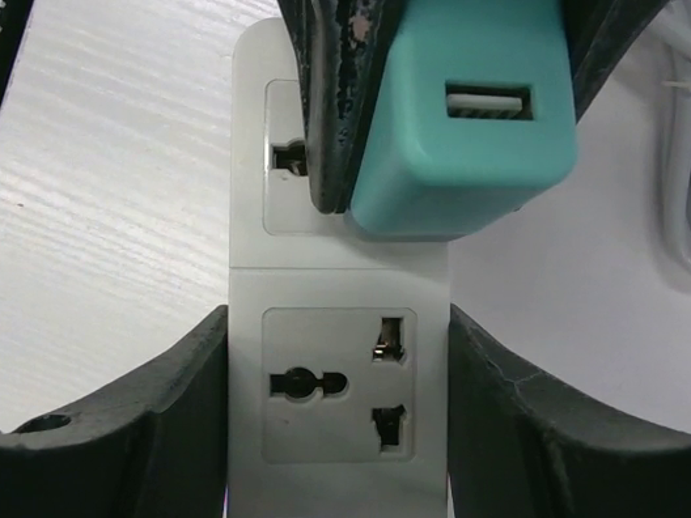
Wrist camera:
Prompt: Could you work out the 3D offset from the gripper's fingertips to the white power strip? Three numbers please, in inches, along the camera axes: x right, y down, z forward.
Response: [0.0, -0.2, -1.0]

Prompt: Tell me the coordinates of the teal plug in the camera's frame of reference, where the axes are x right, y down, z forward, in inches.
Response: [0.6, -0.5, 2.8]

